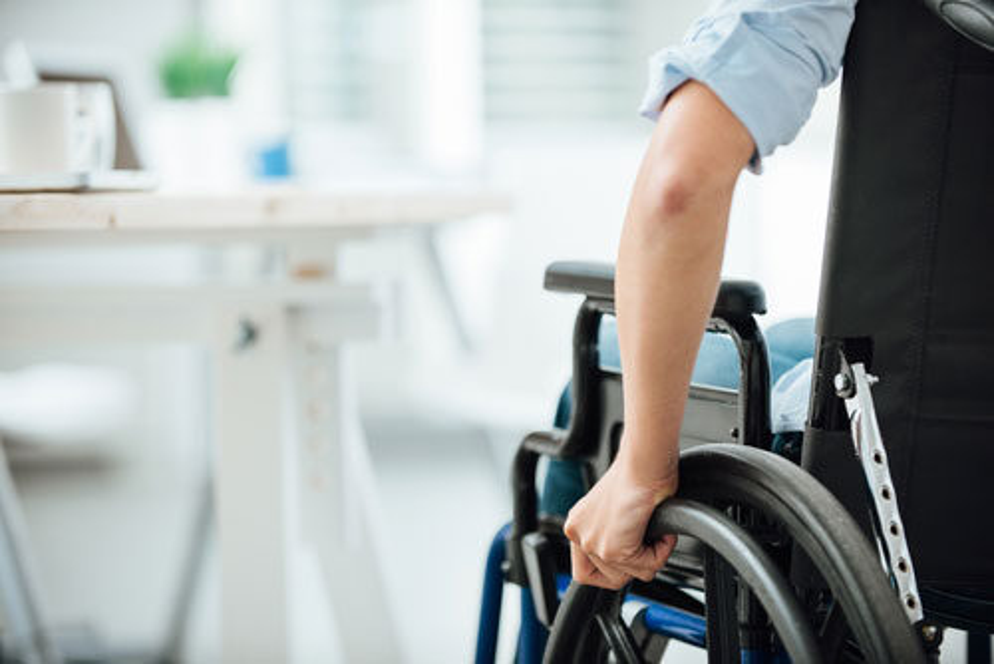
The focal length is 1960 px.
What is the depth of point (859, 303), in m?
1.636
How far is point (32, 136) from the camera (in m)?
2.356
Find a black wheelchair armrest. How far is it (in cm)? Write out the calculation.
Pixel: (605, 287)
Opposite edges: (545, 275), (764, 303)
Size in the image = √((764 − 545)² + (303 − 275)²) = 221 px
Real size ≈ 21.0 cm
Distance = focal length × real size ÷ size in the image = 1960 × 21.0 ÷ 221 = 186.2 cm
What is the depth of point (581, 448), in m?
1.969
